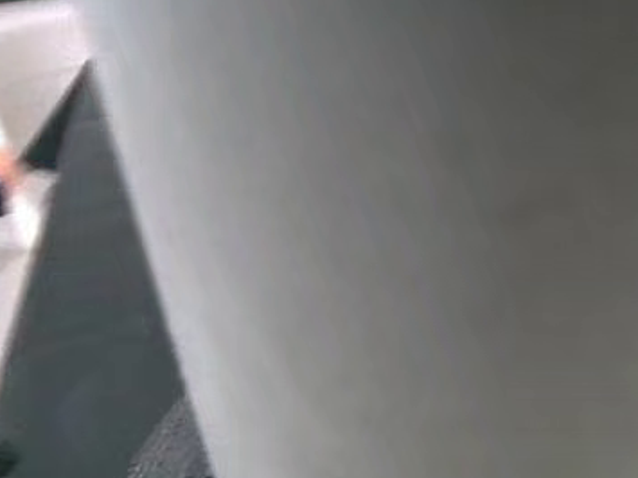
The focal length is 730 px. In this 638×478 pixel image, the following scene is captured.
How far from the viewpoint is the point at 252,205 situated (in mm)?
51

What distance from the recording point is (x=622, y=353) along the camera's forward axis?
0.05 m

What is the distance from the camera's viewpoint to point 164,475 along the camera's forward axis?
2.71 inches

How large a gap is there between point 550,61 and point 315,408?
0.102ft

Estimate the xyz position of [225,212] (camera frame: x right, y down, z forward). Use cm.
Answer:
(-0.7, -0.2, 5.3)

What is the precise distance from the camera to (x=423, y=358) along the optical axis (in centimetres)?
5.2

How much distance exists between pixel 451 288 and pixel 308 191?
0.01m

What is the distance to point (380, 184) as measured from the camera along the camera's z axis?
0.154 feet

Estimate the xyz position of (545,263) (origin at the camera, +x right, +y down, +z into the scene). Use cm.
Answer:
(1.5, 0.2, 4.7)

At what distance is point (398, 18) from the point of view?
0.04 m

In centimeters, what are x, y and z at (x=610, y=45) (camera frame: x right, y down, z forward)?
(1.7, -1.1, 4.0)

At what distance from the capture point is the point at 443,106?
0.04 m

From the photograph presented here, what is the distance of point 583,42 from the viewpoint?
0.133 ft

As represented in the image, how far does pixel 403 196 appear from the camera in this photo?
4.7 centimetres

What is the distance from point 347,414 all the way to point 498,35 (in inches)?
1.19

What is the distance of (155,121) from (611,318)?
3.5cm
